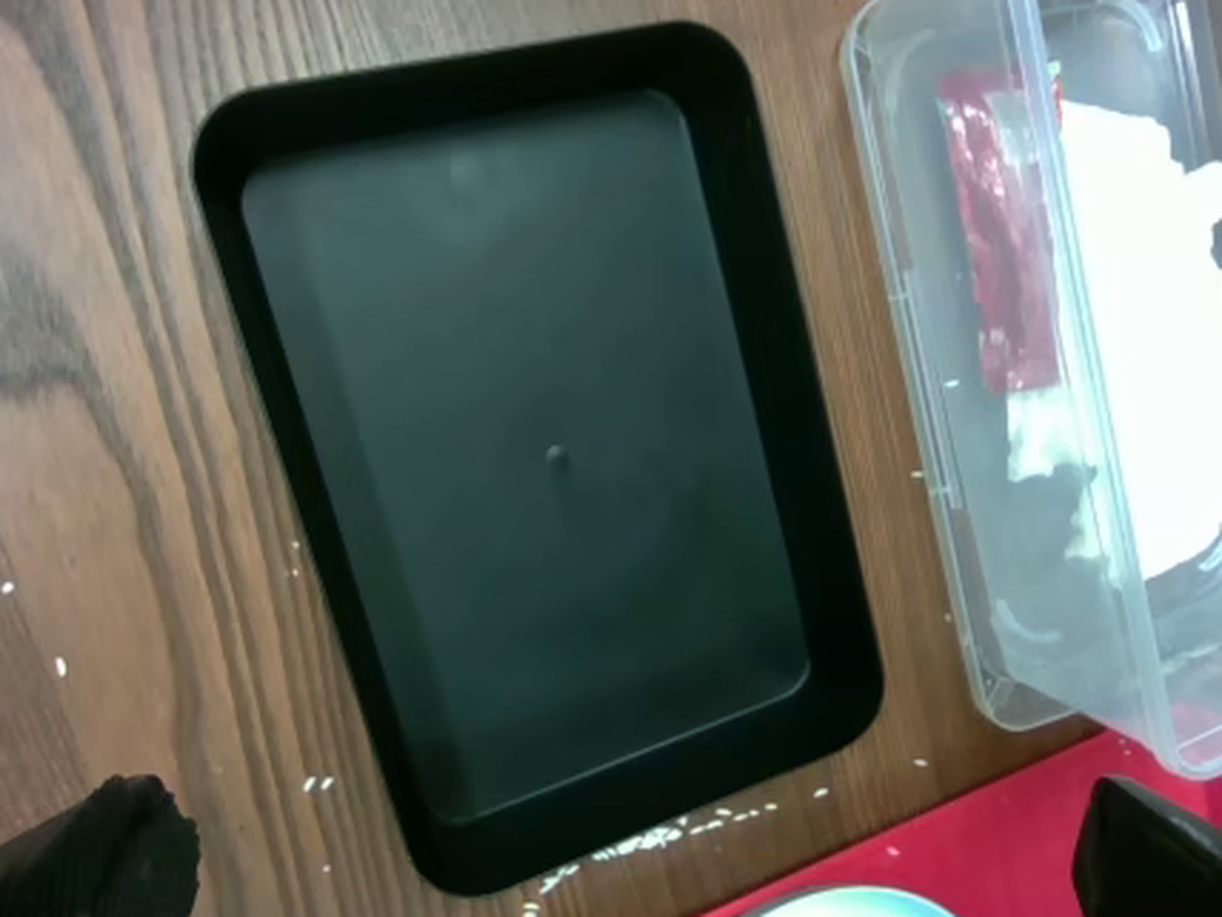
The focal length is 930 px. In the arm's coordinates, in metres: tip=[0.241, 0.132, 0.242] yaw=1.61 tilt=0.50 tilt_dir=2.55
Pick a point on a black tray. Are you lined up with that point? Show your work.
Black tray: at (498, 227)
Spot straight below the gripper: (414, 549)
Error right in the picture ≈ 0.030 m
Error up in the picture ≈ 0.118 m
Picture right, in the arm's axes = (cos(yaw), sin(yaw)) = (cos(1.61), sin(1.61)) = (-0.039, 0.999)
Picture up, in the arm's axes = (-sin(yaw), cos(yaw)) = (-0.999, -0.039)
Move = error right * picture right + error up * picture up = 0.030 * (-0.039, 0.999) + 0.118 * (-0.999, -0.039) = (-0.119, 0.025) m
New position = tip + move = (0.241, 0.132) + (-0.119, 0.025) = (0.122, 0.157) m
Distance to move = sqrt((-0.119)^2 + 0.025^2) = 0.122 m
Lined up (within 0.02 m)? 0.122 >= 0.02, so no
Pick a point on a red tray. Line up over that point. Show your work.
Red tray: at (980, 855)
Spot straight below the gripper: (414, 549)
Error right in the picture ≈ 0.253 m
Error up in the picture ≈ -0.148 m
Picture right, in the arm's axes = (cos(yaw), sin(yaw)) = (cos(1.61), sin(1.61)) = (-0.039, 0.999)
Picture up, in the arm's axes = (-sin(yaw), cos(yaw)) = (-0.999, -0.039)
Move = error right * picture right + error up * picture up = 0.253 * (-0.039, 0.999) + (-0.148) * (-0.999, -0.039) = (0.138, 0.259) m
New position = tip + move = (0.241, 0.132) + (0.138, 0.259) = (0.379, 0.391) m
Distance to move = sqrt(0.138^2 + 0.259^2) = 0.293 m
Lined up before the move (within 0.02 m)? 0.293 >= 0.02, so no
